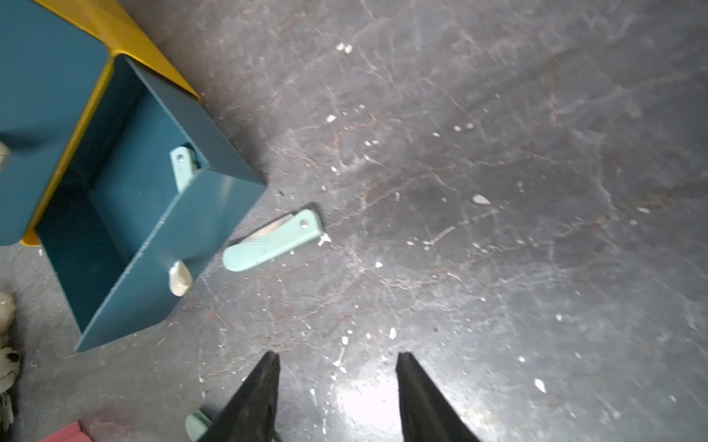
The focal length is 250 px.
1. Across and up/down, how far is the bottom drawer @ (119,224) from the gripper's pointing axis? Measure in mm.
249 mm to the left, 38 mm down.
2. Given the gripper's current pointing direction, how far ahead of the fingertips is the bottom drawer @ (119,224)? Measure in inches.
Around 7.1 in.
